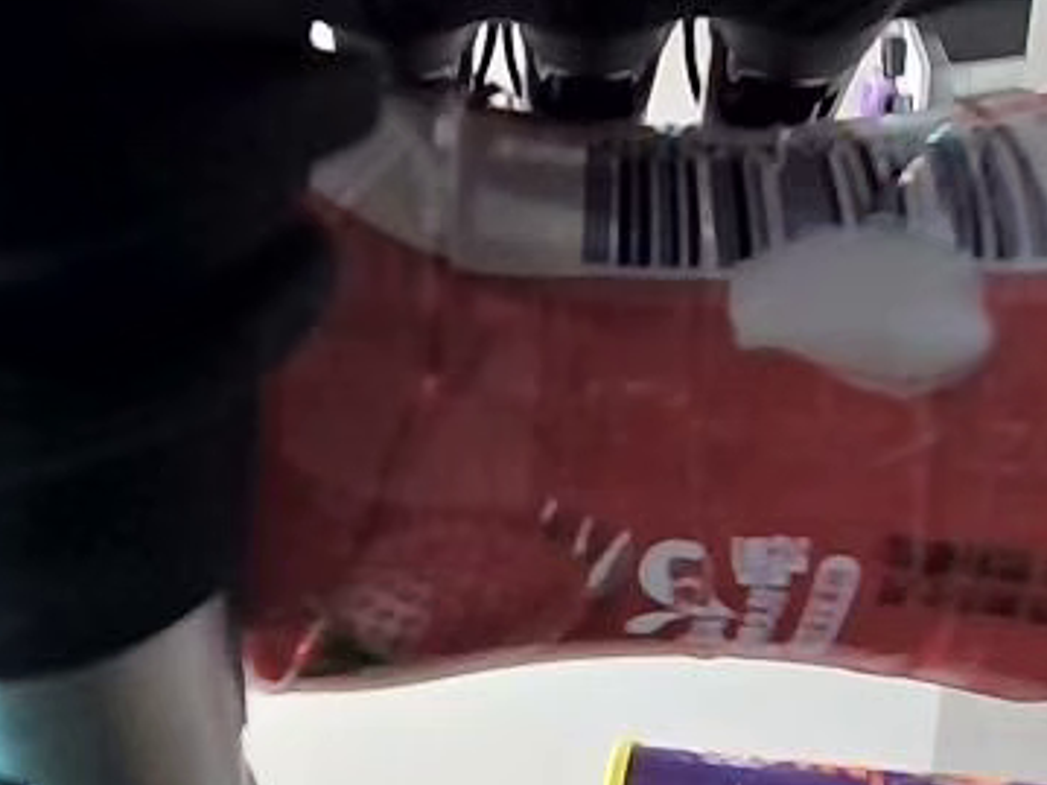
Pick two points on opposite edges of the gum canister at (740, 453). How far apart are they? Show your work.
Actual size ≈ 5.5 cm
Endpoints: (737, 652), (747, 133)
Apparent size = √((747 - 737)² + (652 - 133)²) = 519 px
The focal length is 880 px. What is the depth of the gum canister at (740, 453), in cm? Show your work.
Depth = focal length × actual size / apparent size = 880 × 5.5 / 519 = 9.3 cm
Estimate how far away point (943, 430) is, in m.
0.084
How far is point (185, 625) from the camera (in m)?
0.074
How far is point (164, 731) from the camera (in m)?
0.078
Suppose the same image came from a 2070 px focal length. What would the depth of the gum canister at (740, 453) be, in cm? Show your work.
Depth = focal length × actual size / apparent size = 2070 × 5.5 / 519 = 21.9 cm
